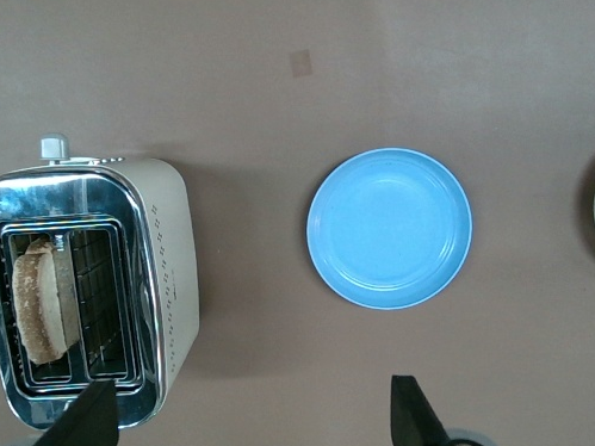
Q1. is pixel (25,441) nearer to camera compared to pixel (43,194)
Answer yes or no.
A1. No

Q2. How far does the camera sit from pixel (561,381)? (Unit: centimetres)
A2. 62.5

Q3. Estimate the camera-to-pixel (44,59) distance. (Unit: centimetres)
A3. 54.0

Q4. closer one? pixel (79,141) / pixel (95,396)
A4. pixel (95,396)

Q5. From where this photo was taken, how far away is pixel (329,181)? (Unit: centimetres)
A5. 55.4

